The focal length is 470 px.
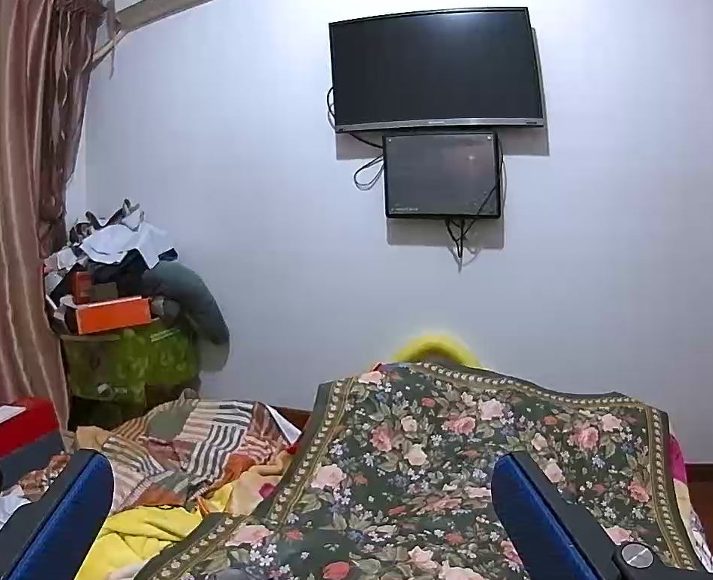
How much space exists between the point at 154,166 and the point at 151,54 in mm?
572

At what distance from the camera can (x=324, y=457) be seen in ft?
2.498

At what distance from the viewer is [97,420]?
1.727m

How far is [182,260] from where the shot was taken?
1943mm

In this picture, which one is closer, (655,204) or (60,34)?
(655,204)

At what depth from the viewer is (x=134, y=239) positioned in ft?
5.414

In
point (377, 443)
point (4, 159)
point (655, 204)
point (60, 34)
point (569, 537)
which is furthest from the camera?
point (60, 34)

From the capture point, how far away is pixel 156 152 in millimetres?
1916

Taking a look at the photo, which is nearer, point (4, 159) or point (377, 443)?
point (377, 443)

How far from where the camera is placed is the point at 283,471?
2.693ft

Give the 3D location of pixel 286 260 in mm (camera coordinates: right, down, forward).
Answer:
(-271, -116, 1814)

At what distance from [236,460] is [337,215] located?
3.227 feet

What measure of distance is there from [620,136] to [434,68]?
2.262 ft

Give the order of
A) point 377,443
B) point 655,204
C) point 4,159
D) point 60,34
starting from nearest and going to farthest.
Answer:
point 377,443
point 655,204
point 4,159
point 60,34

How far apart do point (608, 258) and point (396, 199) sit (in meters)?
0.774

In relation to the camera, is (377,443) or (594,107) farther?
(594,107)

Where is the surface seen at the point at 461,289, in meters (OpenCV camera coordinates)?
(0.375, -0.006, 1.637)

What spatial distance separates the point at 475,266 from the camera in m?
1.612

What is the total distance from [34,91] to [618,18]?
8.022 feet

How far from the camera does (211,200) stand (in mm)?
1866

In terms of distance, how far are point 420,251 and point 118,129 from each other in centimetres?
154.0

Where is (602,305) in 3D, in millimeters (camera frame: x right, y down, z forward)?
(873, 37, 1491)

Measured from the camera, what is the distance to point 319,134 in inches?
66.95
